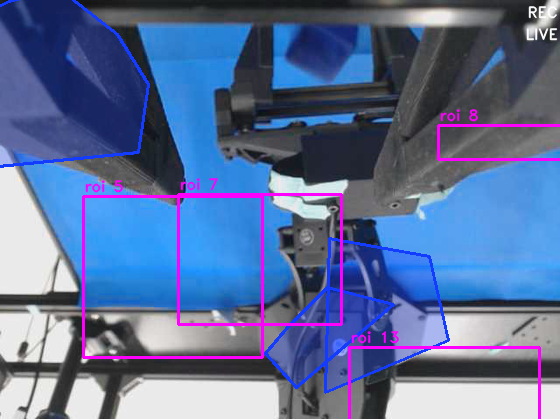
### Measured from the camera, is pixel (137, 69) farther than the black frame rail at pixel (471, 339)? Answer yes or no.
No

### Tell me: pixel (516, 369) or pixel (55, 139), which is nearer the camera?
pixel (55, 139)

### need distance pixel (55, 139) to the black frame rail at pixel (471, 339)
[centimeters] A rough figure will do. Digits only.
69

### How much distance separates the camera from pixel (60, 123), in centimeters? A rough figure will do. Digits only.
9

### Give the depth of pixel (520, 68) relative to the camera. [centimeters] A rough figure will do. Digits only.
9

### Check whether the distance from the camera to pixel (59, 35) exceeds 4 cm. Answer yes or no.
Yes

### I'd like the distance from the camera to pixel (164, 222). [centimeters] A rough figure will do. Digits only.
58

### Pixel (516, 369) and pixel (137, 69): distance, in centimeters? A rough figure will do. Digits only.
75

